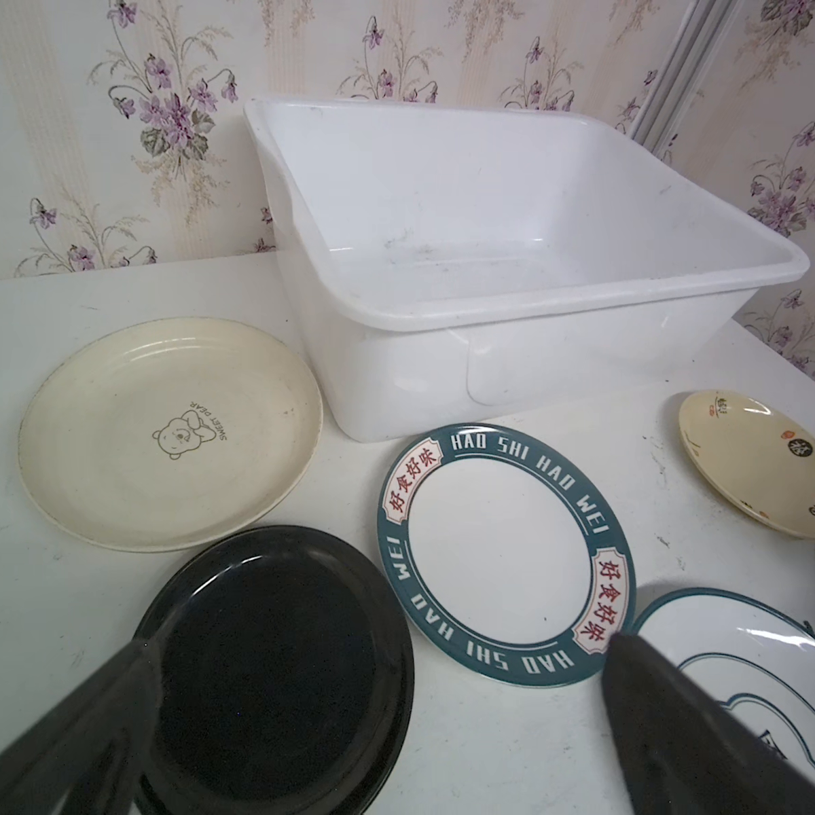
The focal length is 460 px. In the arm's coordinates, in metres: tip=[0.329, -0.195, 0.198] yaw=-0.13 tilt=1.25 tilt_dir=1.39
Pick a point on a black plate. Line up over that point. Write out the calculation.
Black plate: at (278, 626)
Where the gripper would land: (331, 791)
Error right in the image: about -0.036 m
Error up in the image: about 0.072 m
Image right, in the arm's axes = (cos(yaw), sin(yaw)) = (cos(-0.13), sin(-0.13)) = (0.992, -0.130)
Image up, in the arm's axes = (-sin(yaw), cos(yaw)) = (0.130, 0.992)
Move = error right * image right + error up * image up = -0.036 * (0.992, -0.130) + 0.072 * (0.130, 0.992) = (-0.026, 0.076) m
New position = tip + move = (0.329, -0.195) + (-0.026, 0.076) = (0.303, -0.119) m
Length of the move = sqrt((-0.026)^2 + 0.076^2) = 0.080 m
Lined up before moving (within 0.02 m)? 0.080 >= 0.02, so no
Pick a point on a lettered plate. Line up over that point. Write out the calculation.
Lettered plate: at (504, 550)
Where the gripper would land: (331, 791)
Error right in the image: about 0.115 m
Error up in the image: about 0.127 m
Image right, in the arm's axes = (cos(yaw), sin(yaw)) = (cos(-0.13), sin(-0.13)) = (0.992, -0.130)
Image up, in the arm's axes = (-sin(yaw), cos(yaw)) = (0.130, 0.992)
Move = error right * image right + error up * image up = 0.115 * (0.992, -0.130) + 0.127 * (0.130, 0.992) = (0.131, 0.111) m
New position = tip + move = (0.329, -0.195) + (0.131, 0.111) = (0.460, -0.084) m
Length of the move = sqrt(0.131^2 + 0.111^2) = 0.172 m
Lined up before moving (within 0.02 m)? 0.172 >= 0.02, so no
